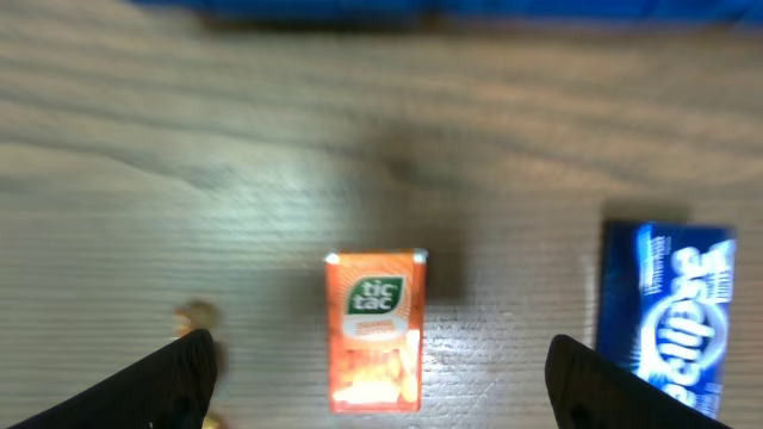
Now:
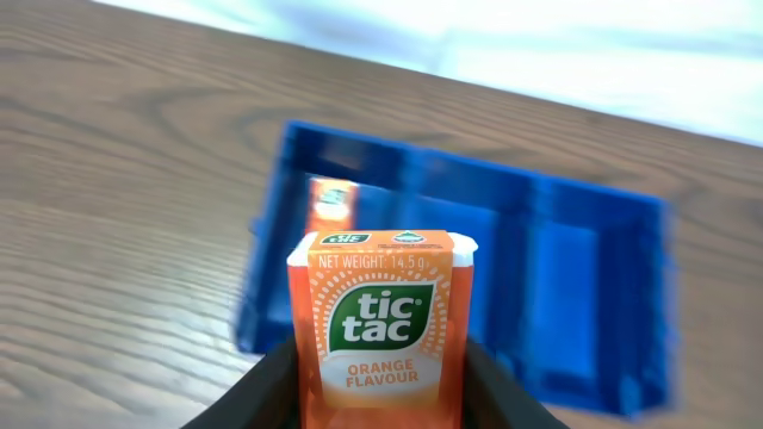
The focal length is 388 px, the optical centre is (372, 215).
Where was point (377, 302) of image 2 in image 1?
moved
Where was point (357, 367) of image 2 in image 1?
moved
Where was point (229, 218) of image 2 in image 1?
out of view
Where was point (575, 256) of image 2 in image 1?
out of view
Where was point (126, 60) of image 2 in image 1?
out of view
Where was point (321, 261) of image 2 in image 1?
moved
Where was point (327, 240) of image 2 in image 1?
moved
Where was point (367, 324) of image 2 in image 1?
moved
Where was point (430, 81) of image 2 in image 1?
out of view
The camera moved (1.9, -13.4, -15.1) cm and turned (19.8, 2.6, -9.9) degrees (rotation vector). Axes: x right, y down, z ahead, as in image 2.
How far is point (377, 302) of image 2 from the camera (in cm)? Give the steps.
In image 1: it moved, so can't triangulate
Estimated depth ≈ 7.3 cm
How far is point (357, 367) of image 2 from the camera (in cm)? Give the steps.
In image 1: it moved, so can't triangulate
Estimated depth ≈ 7.6 cm
